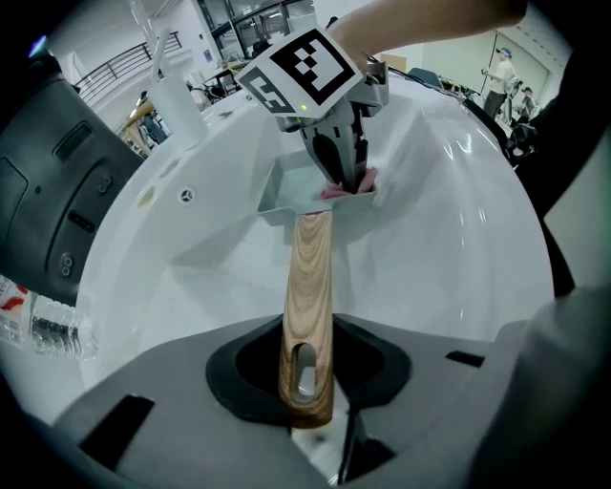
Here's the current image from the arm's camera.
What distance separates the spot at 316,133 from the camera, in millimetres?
147 millimetres
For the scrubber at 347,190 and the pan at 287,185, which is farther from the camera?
The pan
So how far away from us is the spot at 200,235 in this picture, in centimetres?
19.7 centimetres
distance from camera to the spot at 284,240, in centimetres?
23.5 centimetres
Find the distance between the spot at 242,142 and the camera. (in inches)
8.6 inches
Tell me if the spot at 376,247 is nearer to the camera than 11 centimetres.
No
